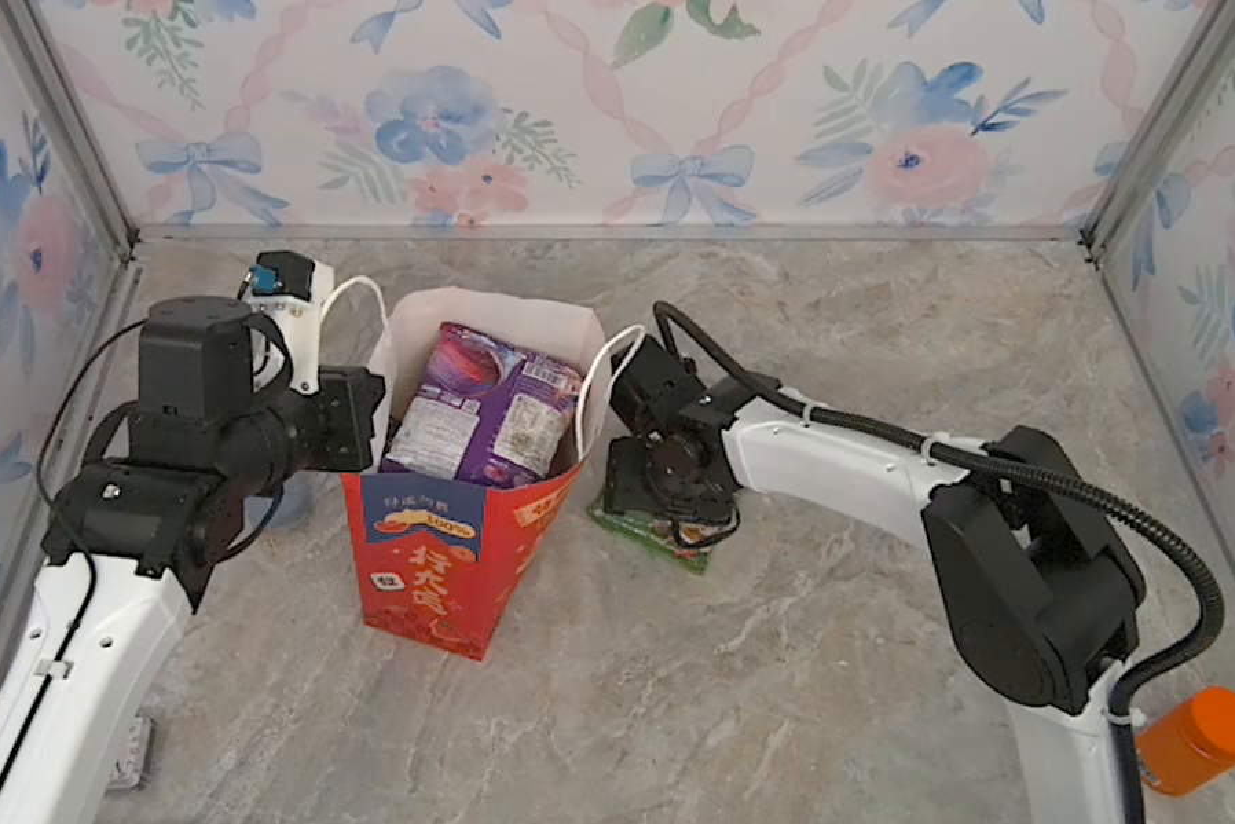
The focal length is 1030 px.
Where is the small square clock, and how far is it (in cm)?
(131, 764), 82.0 cm
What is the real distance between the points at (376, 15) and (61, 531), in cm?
68.7
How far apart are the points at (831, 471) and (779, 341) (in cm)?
50.5
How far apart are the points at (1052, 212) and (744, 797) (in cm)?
82.1
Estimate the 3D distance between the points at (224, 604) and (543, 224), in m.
0.57
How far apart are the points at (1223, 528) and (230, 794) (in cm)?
98.0
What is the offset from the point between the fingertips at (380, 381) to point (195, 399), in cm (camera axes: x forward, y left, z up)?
-21.6, 6.4, -0.1
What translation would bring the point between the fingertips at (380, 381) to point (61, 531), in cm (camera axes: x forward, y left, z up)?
-26.2, 11.5, -6.4
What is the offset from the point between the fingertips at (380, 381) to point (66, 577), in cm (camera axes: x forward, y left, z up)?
-27.8, 10.4, -8.2
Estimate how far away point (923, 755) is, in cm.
85.2
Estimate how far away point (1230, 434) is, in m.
1.05
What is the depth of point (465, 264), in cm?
120.6
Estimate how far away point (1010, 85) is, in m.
1.12
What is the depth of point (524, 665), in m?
0.90
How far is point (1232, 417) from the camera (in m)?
1.04
